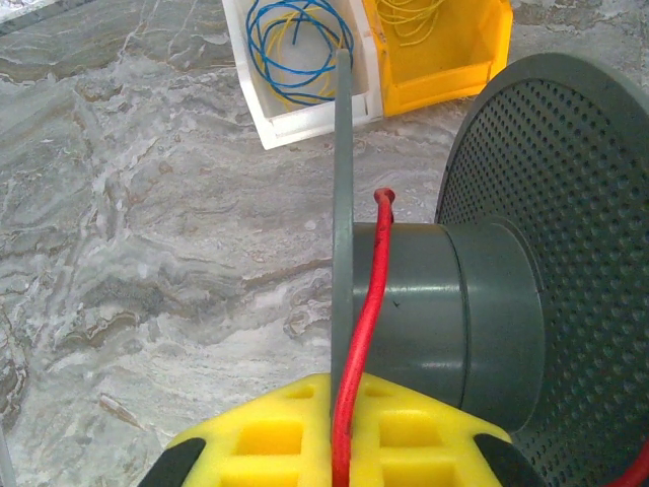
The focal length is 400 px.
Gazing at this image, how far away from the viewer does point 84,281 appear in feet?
1.336

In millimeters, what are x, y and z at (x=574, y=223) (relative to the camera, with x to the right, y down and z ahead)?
(68, -6, 110)

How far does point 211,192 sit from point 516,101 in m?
0.336

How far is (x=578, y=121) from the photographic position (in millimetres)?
107

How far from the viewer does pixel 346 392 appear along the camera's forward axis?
6.2cm

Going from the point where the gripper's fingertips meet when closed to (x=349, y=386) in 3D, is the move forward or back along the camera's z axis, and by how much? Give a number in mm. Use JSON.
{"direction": "back", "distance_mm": 30}

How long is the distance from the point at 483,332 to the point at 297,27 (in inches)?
16.05

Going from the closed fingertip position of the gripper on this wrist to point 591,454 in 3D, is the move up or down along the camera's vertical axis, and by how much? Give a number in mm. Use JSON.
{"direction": "down", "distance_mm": 19}

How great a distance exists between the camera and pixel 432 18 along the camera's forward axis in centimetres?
42.4

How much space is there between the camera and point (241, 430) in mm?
67

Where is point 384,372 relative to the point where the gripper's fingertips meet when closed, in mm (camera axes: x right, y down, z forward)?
(16, 5, 31)

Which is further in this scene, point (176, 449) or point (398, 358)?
point (398, 358)

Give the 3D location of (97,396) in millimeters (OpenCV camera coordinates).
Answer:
(-230, 151, 390)

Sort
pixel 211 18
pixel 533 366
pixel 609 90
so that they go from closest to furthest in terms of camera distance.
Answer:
pixel 609 90 < pixel 533 366 < pixel 211 18

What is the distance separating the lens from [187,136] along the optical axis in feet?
1.392

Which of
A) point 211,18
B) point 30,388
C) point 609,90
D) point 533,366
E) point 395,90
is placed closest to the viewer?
point 609,90

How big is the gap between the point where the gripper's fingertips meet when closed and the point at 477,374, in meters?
0.054

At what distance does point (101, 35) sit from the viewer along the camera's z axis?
0.446 meters

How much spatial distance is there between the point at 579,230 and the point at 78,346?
447 mm

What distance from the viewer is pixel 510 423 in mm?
129

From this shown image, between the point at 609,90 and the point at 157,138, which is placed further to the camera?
the point at 157,138

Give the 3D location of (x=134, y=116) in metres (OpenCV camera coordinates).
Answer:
(-0.213, -0.139, 0.431)

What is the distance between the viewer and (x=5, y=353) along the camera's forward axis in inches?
15.76

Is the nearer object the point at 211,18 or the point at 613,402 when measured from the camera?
the point at 613,402

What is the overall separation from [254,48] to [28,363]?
1.281 ft

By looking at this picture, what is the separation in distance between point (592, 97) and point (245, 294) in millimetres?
345
